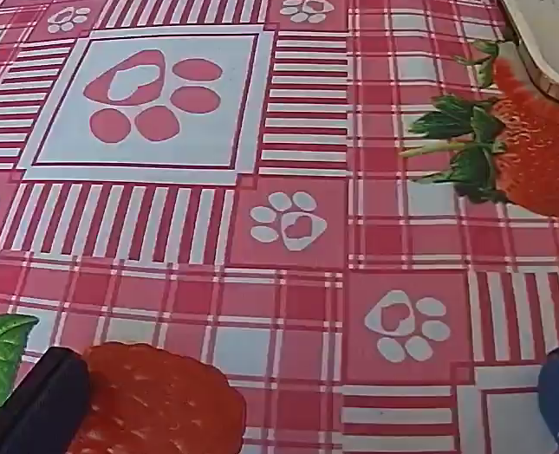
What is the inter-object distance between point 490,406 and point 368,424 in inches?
1.05

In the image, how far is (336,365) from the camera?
0.11 m

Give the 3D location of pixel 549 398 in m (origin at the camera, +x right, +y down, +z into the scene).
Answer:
(0.056, 0.037, 0.098)

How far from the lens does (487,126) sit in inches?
5.81

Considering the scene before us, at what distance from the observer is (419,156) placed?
0.466ft

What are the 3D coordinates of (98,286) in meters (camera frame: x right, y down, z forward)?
(-0.045, 0.015, 0.126)

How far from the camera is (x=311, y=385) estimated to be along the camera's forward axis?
0.11 metres

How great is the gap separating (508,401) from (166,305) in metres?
0.08

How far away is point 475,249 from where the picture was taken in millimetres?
126

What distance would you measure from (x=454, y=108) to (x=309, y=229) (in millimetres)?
61

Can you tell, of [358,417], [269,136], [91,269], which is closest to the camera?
[358,417]

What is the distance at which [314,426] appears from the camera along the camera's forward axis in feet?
0.35

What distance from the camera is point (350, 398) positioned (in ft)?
0.35

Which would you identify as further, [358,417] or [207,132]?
[207,132]

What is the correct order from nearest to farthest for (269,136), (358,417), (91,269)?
(358,417), (91,269), (269,136)

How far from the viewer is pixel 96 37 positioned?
0.18 metres

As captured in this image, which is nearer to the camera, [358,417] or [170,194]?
[358,417]

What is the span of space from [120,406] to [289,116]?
93mm

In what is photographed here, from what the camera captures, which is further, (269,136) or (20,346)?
(269,136)

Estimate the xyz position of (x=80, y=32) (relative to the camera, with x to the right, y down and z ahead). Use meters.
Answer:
(-0.078, -0.074, 0.186)

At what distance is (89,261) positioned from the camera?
5.14 inches

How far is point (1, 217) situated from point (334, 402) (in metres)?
0.10

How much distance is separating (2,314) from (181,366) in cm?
5.1
